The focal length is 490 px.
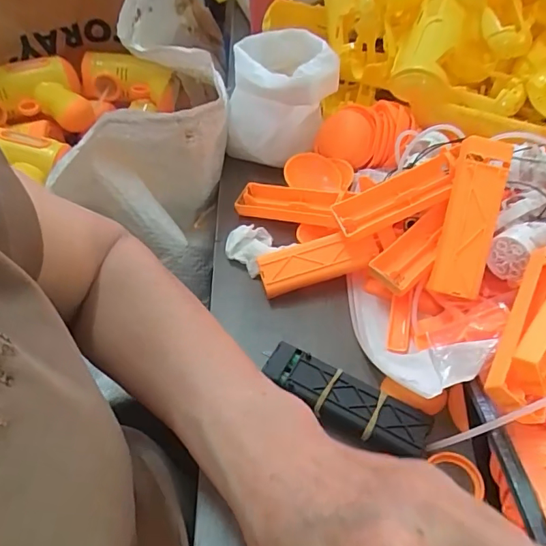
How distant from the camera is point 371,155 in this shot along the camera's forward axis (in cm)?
47.5

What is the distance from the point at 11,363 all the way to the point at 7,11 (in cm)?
57.2

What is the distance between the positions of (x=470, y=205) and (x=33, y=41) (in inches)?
22.44

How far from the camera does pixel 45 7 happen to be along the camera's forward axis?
23.01 inches

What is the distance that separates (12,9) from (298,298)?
1.653 feet

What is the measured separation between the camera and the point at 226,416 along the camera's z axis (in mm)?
220

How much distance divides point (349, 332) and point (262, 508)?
18.6cm

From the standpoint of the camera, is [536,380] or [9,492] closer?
[9,492]

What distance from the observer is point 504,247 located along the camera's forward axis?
336 mm

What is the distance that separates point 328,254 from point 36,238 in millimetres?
212

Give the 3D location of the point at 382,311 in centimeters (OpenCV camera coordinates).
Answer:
(8.4, 3.0, 37.1)

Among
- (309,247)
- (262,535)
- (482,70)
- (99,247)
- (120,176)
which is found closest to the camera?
(262,535)

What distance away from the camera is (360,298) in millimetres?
381

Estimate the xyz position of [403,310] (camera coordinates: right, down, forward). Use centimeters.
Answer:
(9.9, 2.8, 36.7)

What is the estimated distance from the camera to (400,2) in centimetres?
49.9

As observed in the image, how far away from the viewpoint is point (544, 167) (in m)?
0.371

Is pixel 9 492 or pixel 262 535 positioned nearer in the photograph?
pixel 9 492

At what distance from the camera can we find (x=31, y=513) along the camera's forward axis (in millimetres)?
156

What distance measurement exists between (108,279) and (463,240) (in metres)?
0.234

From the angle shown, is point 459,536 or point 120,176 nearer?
point 459,536

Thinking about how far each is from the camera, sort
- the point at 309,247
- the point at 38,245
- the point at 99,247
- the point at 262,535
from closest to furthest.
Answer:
1. the point at 262,535
2. the point at 38,245
3. the point at 99,247
4. the point at 309,247

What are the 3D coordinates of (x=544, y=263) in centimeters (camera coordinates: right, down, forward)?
(16.9, -0.6, 30.1)

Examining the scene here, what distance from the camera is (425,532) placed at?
0.156 meters
